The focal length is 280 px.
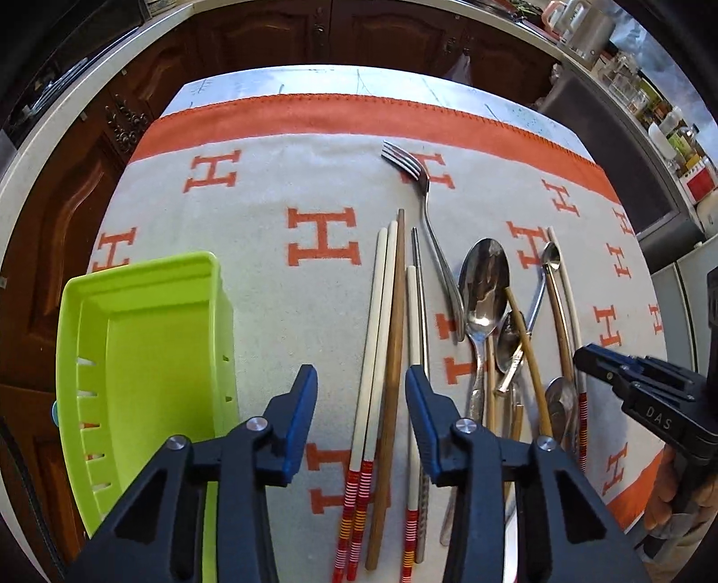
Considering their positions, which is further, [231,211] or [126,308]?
[231,211]

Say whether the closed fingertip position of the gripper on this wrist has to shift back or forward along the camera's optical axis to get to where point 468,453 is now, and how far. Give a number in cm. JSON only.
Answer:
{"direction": "back", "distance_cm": 6.3}

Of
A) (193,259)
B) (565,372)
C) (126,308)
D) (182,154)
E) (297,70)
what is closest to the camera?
(193,259)

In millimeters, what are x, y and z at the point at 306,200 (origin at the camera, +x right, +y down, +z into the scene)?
(-36, -74, 184)

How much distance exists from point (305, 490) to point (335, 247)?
15.1 cm

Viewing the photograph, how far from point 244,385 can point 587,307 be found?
0.941 ft

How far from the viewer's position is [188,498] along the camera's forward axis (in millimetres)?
51

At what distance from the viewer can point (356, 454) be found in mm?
136

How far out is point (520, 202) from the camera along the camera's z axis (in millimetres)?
215

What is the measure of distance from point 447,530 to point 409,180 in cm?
25.8

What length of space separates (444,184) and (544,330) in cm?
14.3

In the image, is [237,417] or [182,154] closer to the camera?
[237,417]

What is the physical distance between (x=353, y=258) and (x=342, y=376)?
7.4 centimetres

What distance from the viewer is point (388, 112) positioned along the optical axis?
0.756 ft

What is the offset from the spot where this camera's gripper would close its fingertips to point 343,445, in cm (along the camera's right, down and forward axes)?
(-0.8, 4.5, 0.9)

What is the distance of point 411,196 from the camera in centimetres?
19.7

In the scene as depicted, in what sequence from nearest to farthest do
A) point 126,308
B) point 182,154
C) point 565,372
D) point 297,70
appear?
point 126,308, point 565,372, point 182,154, point 297,70

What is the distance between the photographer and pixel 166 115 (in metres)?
0.205

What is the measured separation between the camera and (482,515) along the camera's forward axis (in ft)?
0.141

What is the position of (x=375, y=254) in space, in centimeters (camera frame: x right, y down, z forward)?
(1.2, -3.3, 17.7)

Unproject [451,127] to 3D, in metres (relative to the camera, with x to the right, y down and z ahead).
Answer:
(0.100, -0.189, 0.237)

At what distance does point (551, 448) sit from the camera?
0.061 metres

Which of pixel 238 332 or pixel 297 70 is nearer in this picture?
pixel 238 332

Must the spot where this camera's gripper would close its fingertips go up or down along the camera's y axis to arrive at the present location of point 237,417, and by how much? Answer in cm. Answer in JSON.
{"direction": "down", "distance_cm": 2.7}

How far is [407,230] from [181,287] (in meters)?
0.150

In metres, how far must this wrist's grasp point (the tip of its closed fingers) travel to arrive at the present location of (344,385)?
0.024

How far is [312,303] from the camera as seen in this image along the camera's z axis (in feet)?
0.533
